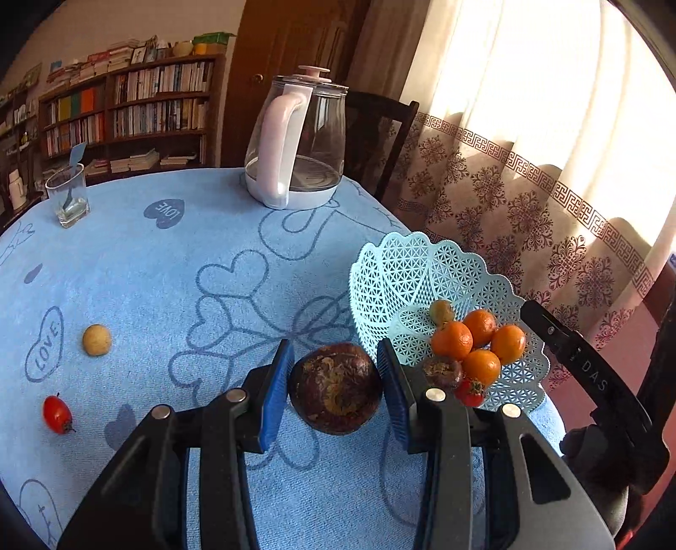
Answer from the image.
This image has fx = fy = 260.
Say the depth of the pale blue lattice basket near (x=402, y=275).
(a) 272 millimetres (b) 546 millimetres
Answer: a
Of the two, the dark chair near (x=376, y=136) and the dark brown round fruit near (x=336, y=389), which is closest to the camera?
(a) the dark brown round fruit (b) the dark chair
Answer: a
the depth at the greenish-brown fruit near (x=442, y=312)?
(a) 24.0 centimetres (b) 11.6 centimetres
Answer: a
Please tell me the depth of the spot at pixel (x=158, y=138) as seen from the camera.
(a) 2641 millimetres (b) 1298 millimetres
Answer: b
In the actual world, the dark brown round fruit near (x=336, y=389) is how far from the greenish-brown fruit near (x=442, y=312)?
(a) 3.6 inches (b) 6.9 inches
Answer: b
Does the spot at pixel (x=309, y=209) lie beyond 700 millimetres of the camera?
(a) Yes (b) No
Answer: b
